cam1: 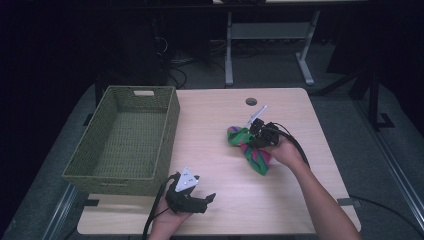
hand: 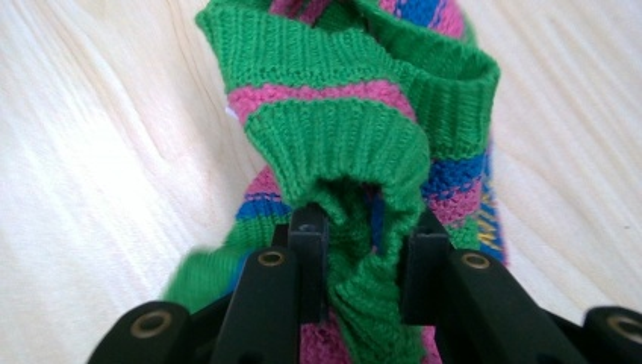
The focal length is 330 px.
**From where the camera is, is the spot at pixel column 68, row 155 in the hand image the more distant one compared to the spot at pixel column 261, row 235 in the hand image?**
yes

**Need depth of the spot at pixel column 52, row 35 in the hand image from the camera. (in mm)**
~143 mm

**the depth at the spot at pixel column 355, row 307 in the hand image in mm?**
~79 mm

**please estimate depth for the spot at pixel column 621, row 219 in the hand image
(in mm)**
~150 mm

